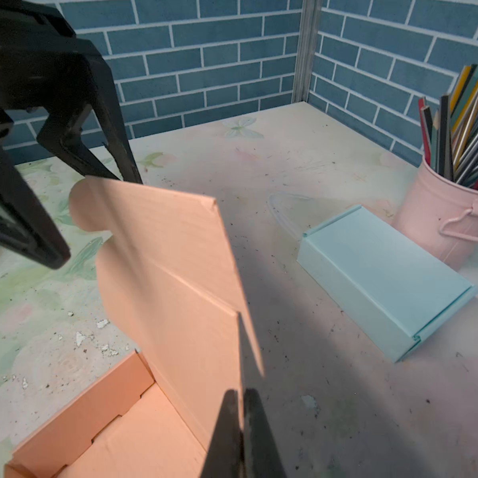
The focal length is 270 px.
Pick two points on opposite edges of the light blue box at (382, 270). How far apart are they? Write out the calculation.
Physical size ≈ 11.2 cm
Edges: (342, 308), (413, 242)
Size in the image = sqrt((413 - 342)^2 + (308 - 242)^2) = 97 px
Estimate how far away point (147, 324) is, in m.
0.17
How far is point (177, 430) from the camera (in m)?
0.23
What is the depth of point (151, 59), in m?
0.57
